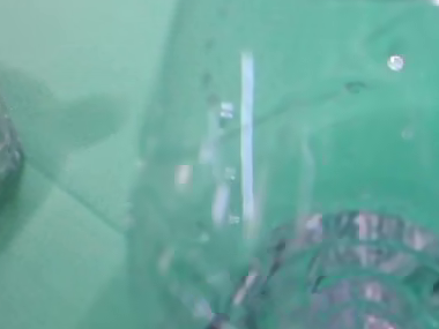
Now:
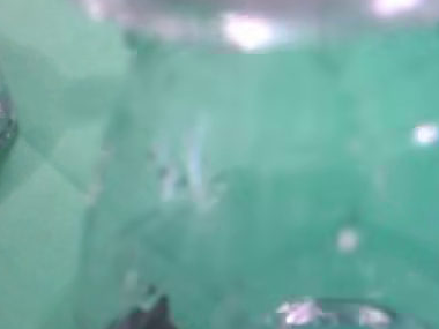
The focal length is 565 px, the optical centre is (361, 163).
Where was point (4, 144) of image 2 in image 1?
[15, 171]
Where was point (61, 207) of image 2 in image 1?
[79, 228]
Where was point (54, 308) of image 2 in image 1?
[88, 320]
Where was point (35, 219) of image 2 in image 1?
[57, 241]
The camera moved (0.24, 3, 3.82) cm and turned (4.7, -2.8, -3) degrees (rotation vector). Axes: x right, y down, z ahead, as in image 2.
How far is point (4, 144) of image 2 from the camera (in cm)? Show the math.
In image 1: (15, 171)
Lens distortion: small
With the camera's turn undone = (15, 171) rotated by (-4.7, 2.8, 3) degrees = (50, 200)
Shift in y = 200 − 144 = 56 px
Pixels from centre = 200 − 163 = 37 px
Depth = (focal length × move down − pixels from centre × move ahead) ÷ shift = (565 × 3 − 37 × 3.82) ÷ 56 = (1695 − 141.34) ÷ 56 = 1553.66 ÷ 56 = 27.7 cm
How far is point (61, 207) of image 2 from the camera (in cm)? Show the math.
In image 1: (79, 228)
Lens distortion: small
With the camera's turn undone = (79, 228) rotated by (-4.7, 2.8, 3) degrees = (106, 259)
Shift in y = 259 − 207 = 52 px
Pixels from centre = 259 − 163 = 96 px
Depth = (focal length × move down − pixels from centre × move ahead) ÷ shift = (565 × 3 − 96 × 3.82) ÷ 52 = (1695 − 366.72) ÷ 52 = 1328.28 ÷ 52 = 25.5 cm
